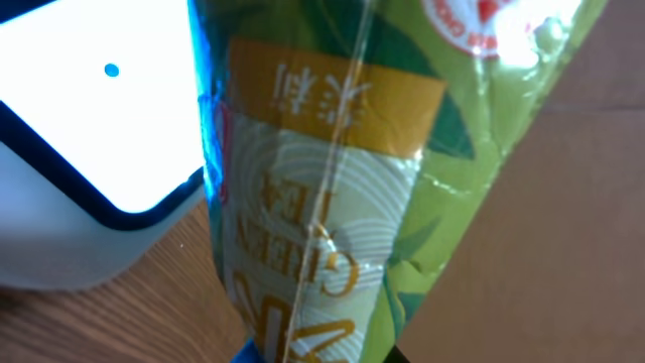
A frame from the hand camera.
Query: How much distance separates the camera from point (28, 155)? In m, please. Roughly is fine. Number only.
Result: 0.08
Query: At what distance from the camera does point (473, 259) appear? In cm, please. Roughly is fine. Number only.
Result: 29
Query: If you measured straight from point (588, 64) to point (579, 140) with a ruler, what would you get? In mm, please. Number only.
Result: 47
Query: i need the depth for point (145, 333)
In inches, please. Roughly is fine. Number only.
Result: 7
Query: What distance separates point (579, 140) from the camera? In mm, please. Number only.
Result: 187
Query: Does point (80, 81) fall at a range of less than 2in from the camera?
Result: no
